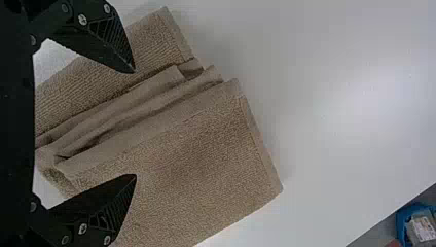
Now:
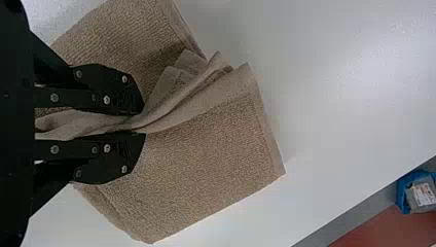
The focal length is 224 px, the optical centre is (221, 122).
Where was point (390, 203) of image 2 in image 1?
[391, 237]
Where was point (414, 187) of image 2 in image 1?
[414, 221]
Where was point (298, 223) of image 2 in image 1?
out of view
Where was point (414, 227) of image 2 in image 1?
out of view
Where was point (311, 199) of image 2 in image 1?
[312, 229]
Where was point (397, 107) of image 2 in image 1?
[390, 139]
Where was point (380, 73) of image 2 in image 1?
[373, 108]
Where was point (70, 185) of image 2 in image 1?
hidden
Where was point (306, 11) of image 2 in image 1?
[305, 53]
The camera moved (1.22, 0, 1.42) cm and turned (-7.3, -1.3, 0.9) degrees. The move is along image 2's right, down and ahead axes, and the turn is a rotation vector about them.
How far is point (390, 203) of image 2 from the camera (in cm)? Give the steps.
Match in image 1: (391, 237)
Lens distortion: small
Without the rotation = (391, 237) rotated by (7.3, 1.3, -0.9) degrees = (391, 202)
Parallax in x = 391 - 390 = 1 px, too small to triangulate
Depth ≈ 167.0 cm
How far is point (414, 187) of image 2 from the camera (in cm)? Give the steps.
Match in image 1: (414, 221)
Lens distortion: small
Without the rotation = (414, 221) rotated by (7.3, 1.3, -0.9) degrees = (415, 187)
Parallax in x = 415 - 414 = 1 px, too small to triangulate
Depth ≈ 149.4 cm
